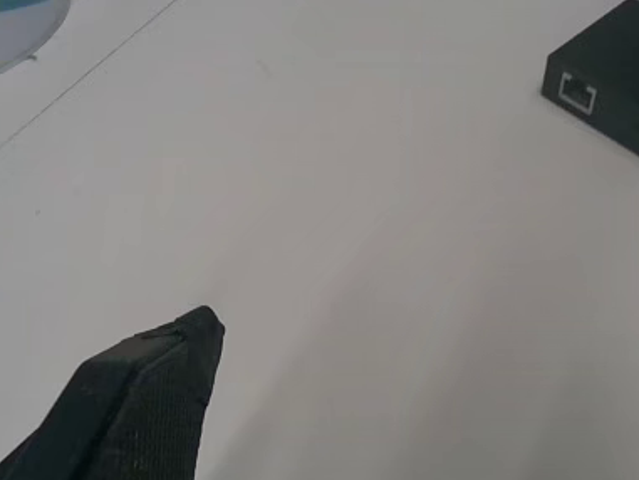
Q: Roughly how far is the surface at (348, 284) from the surface at (113, 417) in the actual scene? A rough figure will do.
A: About 13 centimetres
Q: What is the depth value of the surface at (244, 62)? A rough figure will do.
A: About 27 centimetres
Q: camera to the surface at (170, 37) distance pls
A rough figure will do.
A: About 29 centimetres
